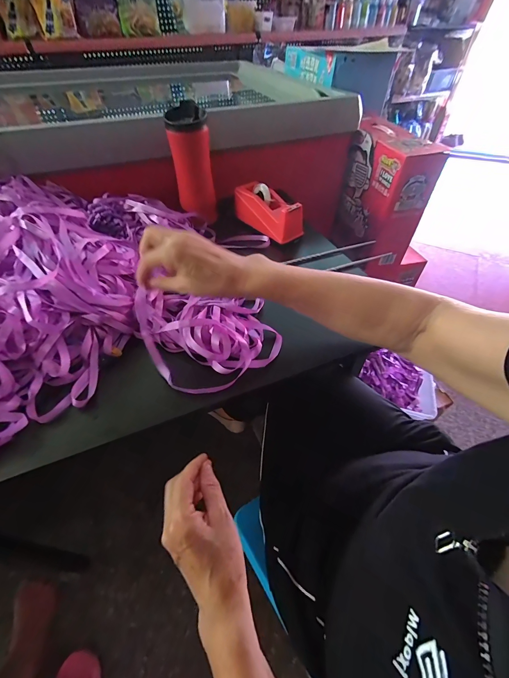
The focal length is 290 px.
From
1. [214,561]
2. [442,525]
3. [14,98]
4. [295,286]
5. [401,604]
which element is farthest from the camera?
[14,98]

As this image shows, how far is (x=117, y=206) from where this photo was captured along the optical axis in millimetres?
561

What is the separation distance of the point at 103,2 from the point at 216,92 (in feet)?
2.476

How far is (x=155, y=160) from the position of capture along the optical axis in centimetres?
59.5

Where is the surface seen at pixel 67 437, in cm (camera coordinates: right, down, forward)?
(-20.0, 10.5, 31.0)

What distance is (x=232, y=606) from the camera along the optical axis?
254 millimetres

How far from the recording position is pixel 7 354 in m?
0.342

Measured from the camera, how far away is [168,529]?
10.91 inches

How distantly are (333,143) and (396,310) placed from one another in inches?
22.85

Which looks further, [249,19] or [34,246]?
[249,19]

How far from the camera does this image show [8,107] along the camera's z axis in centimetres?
183.8

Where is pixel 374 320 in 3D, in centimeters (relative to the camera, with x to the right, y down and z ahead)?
(13.6, -2.1, 33.1)

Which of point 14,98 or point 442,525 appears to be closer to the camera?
point 442,525

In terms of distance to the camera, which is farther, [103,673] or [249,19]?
[249,19]

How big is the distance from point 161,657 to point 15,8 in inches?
114.06

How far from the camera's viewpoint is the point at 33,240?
15.83 inches

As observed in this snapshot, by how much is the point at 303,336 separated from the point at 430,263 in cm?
197.0

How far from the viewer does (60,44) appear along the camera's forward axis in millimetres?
1678

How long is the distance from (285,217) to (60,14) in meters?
2.209

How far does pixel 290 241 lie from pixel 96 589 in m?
1.054

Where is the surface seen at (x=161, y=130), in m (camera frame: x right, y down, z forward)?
(-0.173, -0.388, 0.542)

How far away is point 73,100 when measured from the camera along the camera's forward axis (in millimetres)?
1891

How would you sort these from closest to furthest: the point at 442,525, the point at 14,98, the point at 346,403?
the point at 442,525, the point at 346,403, the point at 14,98
